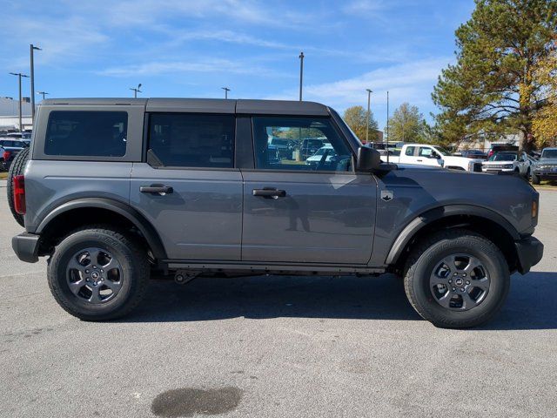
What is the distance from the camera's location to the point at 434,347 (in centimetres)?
408

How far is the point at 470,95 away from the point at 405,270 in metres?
32.8

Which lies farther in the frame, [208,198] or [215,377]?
[208,198]

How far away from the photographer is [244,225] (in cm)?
442

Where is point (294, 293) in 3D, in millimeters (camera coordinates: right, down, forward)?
(179, 943, 5562)

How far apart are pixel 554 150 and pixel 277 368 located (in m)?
25.2

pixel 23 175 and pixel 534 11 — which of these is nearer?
pixel 23 175

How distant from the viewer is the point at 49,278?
449 centimetres

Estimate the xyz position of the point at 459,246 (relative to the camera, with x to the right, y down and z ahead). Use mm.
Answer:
(1586, 333, 4398)

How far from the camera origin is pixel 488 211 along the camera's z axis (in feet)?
14.5

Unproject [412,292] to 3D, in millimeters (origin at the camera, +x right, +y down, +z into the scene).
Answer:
(1200, 742, 4469)

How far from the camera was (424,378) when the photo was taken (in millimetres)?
3529

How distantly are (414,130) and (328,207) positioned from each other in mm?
74841

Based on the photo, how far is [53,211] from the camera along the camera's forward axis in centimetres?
443

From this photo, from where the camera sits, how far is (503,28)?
32.2 m

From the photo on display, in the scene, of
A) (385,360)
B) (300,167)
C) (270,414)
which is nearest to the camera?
(270,414)

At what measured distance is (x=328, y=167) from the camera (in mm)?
4547

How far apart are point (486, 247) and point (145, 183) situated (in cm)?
305

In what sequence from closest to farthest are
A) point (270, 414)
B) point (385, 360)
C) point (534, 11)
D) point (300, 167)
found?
1. point (270, 414)
2. point (385, 360)
3. point (300, 167)
4. point (534, 11)

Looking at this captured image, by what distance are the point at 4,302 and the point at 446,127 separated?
35.3m

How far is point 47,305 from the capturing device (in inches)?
197

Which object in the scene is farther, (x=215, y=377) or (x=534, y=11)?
(x=534, y=11)

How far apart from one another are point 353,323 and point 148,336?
1842mm
